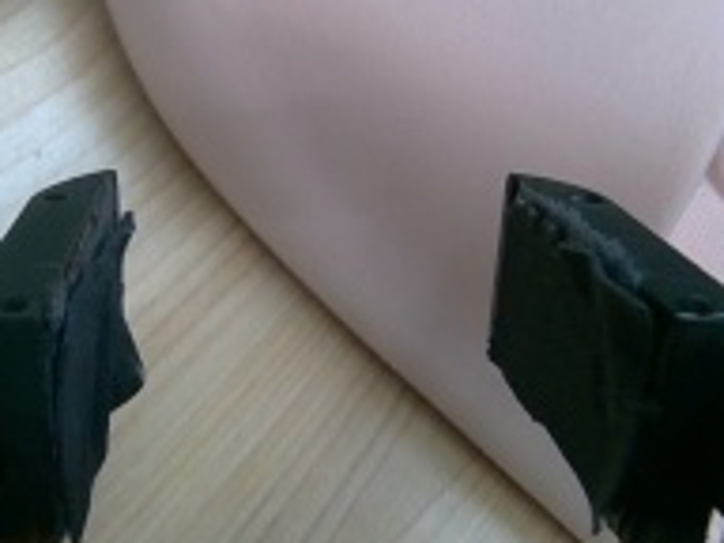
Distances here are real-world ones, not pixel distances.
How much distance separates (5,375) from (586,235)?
0.199 ft

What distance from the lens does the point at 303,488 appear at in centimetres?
16.4

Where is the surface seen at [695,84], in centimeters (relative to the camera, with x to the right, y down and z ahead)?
(5.2, -3.0, 13.8)

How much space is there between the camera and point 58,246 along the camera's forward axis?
82 mm

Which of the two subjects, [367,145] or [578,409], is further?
[367,145]

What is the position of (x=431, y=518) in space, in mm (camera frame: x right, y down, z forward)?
(14, 51, 177)

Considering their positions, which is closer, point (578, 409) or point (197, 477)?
point (578, 409)

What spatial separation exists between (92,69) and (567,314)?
0.116 metres

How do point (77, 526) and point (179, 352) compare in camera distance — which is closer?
point (77, 526)

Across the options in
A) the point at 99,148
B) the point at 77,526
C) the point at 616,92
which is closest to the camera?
the point at 77,526

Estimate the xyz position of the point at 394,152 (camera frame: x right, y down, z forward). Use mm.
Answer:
(5, -21, 147)

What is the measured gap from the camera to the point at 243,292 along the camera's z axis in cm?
16.9

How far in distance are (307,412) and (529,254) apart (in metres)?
0.082

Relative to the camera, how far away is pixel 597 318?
0.283 feet

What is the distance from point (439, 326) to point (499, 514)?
5.1cm

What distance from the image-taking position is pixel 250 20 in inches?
5.71

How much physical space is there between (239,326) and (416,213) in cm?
4.4

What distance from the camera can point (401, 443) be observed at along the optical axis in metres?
0.178

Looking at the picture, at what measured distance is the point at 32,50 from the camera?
15.9 cm

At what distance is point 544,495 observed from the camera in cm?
18.0

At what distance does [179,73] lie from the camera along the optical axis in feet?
0.500

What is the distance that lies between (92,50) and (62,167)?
0.028 meters

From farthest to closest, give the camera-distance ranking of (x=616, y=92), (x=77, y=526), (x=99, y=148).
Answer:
(x=99, y=148), (x=616, y=92), (x=77, y=526)
